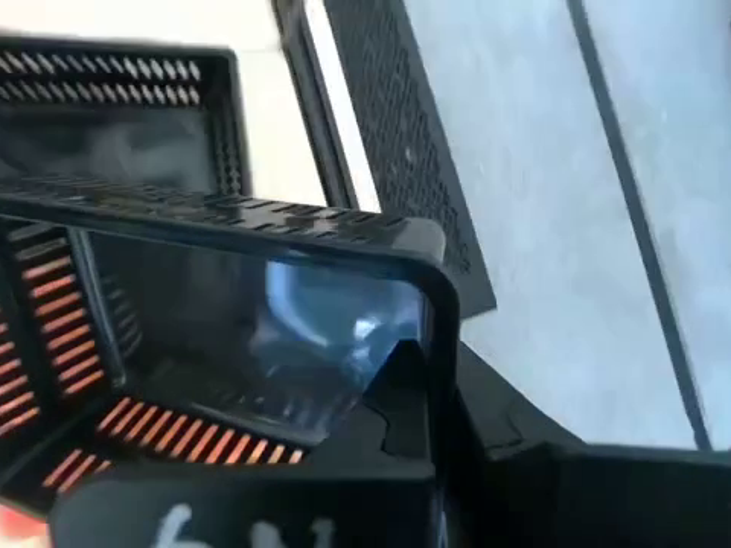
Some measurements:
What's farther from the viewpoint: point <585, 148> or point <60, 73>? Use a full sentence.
Between point <585, 148> and point <60, 73>, the object deeper in the scene is point <585, 148>.

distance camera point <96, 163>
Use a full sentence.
Along the camera's viewing axis, point <96, 163> is 0.308 meters out.

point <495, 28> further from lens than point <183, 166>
Yes

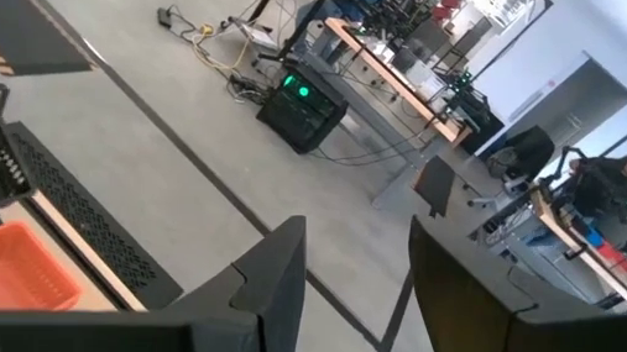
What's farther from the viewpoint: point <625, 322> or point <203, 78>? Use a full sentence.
Between point <625, 322> and point <203, 78>, the object deeper in the scene is point <203, 78>.

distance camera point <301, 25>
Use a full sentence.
Along the camera's viewing axis, point <301, 25> is 3.500 meters out.

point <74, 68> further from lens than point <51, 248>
Yes

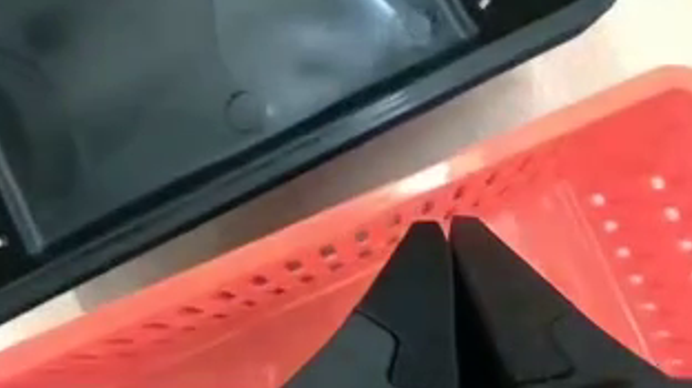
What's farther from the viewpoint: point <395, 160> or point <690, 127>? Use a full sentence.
Between point <395, 160> and point <690, 127>, the object deeper in the scene is point <395, 160>.

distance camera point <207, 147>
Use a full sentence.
Along the camera's viewing axis, point <207, 147> is 0.197 meters out.

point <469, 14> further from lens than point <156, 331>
Yes

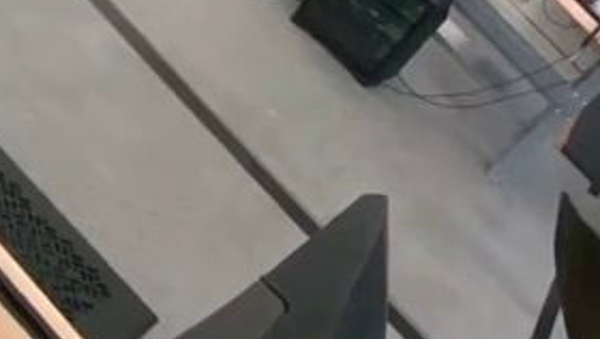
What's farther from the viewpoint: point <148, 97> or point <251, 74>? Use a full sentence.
Between point <148, 97> and point <251, 74>, the object deeper in the scene is point <251, 74>.

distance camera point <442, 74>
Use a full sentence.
Along the camera's viewing axis, point <442, 74> is 3.419 meters out.

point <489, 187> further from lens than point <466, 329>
Yes

